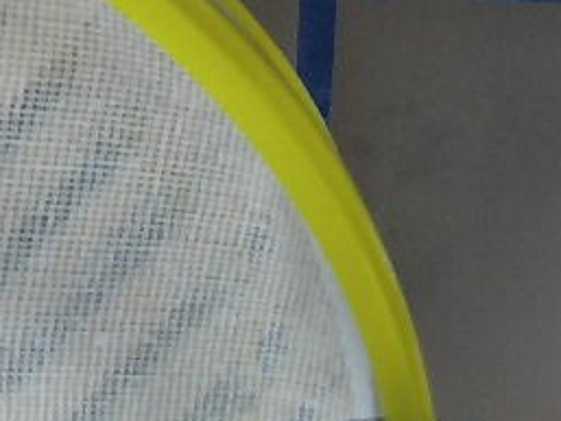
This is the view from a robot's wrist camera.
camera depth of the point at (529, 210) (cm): 28.9
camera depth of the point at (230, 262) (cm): 15.8
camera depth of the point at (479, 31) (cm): 27.1
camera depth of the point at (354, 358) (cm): 15.4
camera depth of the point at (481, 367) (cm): 30.3
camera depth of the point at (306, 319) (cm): 15.9
